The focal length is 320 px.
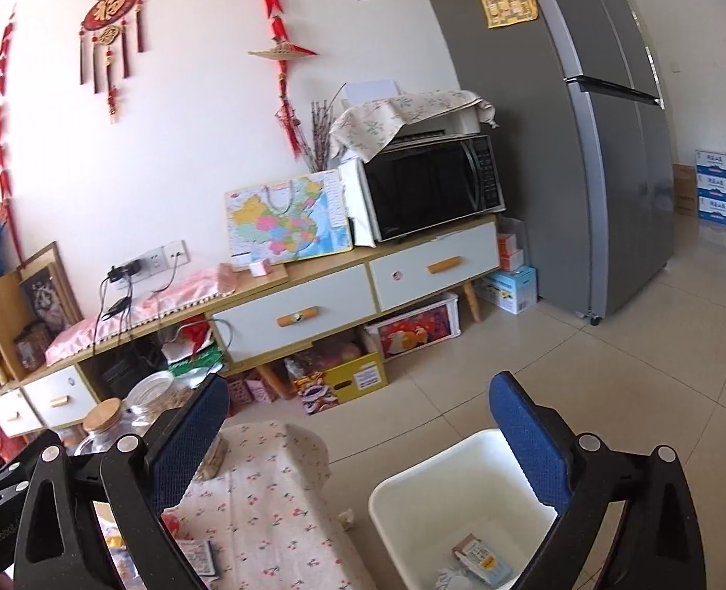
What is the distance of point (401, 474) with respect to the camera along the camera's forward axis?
1.276 ft

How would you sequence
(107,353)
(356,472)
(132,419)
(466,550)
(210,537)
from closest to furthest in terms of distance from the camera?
(210,537), (132,419), (466,550), (356,472), (107,353)

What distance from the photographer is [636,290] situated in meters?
0.913

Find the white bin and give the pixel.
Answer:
[412,484]

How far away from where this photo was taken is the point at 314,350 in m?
1.059

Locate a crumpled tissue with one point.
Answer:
(451, 584)

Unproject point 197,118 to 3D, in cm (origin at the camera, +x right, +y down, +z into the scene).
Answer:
(-59.0, -62.5, 90.2)

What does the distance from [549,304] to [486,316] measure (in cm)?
27.1

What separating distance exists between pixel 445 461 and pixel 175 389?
1.268 ft

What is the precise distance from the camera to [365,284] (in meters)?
0.960

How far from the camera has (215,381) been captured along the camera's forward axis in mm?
95

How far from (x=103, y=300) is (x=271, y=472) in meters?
1.079

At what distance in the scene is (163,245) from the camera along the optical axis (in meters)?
0.996

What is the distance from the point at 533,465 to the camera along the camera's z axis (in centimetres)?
7.2

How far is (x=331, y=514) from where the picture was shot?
0.330m

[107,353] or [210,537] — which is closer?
[210,537]

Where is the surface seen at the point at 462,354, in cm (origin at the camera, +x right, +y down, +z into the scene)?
(33.4, 20.2, 103.6)

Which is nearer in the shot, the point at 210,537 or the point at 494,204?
the point at 210,537

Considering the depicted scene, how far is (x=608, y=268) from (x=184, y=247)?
1.444m
